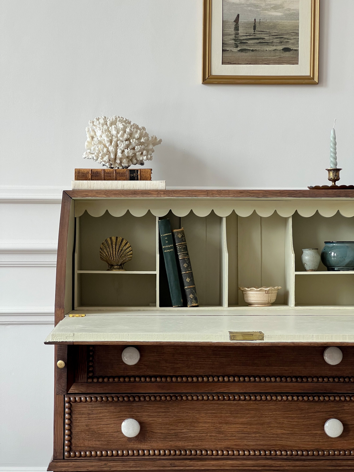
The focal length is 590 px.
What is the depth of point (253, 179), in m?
1.66
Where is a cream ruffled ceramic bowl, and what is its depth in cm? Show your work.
Position in the image: (259, 295)
Endpoints: (242, 294), (276, 295)
Span in pixels = √((276 − 242)² + (295 − 294)²) = 34 px
True span ≈ 8.5 cm
Depth = focal length × true span / span in pixels = 590 × 8.5 / 34 = 147.5 cm
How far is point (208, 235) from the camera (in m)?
1.60
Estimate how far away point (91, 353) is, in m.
1.29
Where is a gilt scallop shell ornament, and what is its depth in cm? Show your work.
Position in the image: (115, 252)
Endpoints: (113, 236), (118, 270)
Span in pixels = √((118 − 113)² + (270 − 236)²) = 34 px
True span ≈ 8.9 cm
Depth = focal length × true span / span in pixels = 590 × 8.9 / 34 = 154.4 cm
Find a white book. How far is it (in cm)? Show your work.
Position in the image: (118, 185)
Endpoints: (71, 185), (165, 185)
Span in pixels = 165 − 71 = 94 px
True span ≈ 22.6 cm
Depth = focal length × true span / span in pixels = 590 × 22.6 / 94 = 141.9 cm
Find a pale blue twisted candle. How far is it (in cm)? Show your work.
Position in the image: (333, 149)
Endpoints: (332, 168), (334, 120)
Span in pixels = √((334 − 332)² + (168 − 120)²) = 48 px
True span ≈ 12.3 cm
Depth = focal length × true span / span in pixels = 590 × 12.3 / 48 = 151.2 cm
